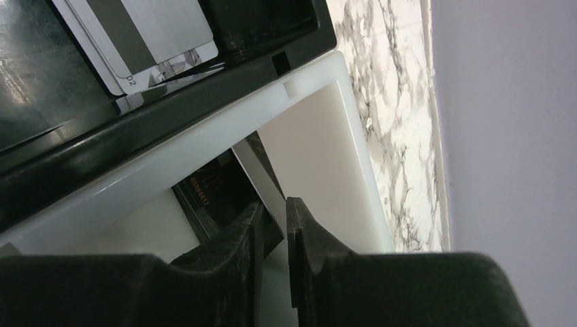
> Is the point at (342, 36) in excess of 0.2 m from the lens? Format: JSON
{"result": true}
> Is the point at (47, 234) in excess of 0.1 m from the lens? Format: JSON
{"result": false}
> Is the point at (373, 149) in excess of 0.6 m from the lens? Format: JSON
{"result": false}
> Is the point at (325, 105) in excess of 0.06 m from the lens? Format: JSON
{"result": true}
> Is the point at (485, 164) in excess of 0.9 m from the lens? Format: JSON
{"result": false}
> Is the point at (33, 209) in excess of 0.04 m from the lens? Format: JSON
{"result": true}
